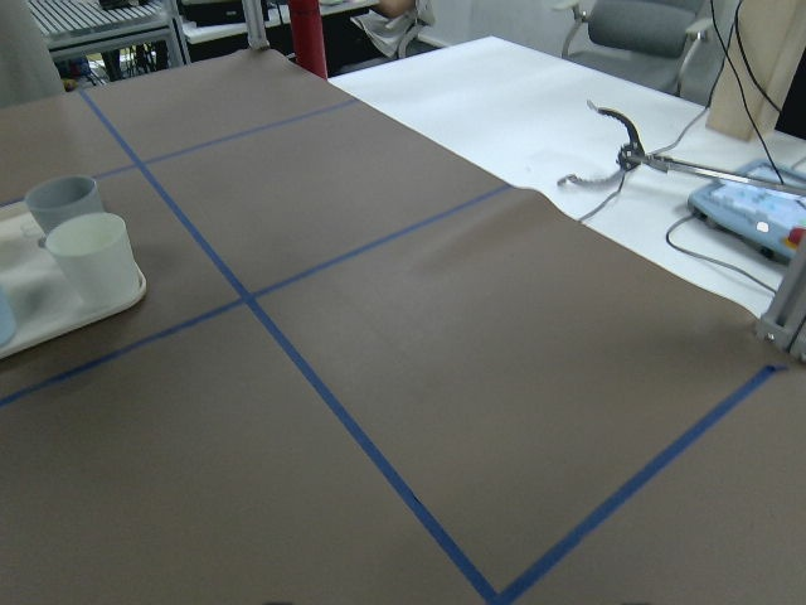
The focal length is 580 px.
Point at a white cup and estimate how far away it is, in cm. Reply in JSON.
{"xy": [91, 248], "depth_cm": 62.1}
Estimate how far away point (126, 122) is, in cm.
102.2
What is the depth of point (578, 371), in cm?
54.5
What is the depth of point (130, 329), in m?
0.608
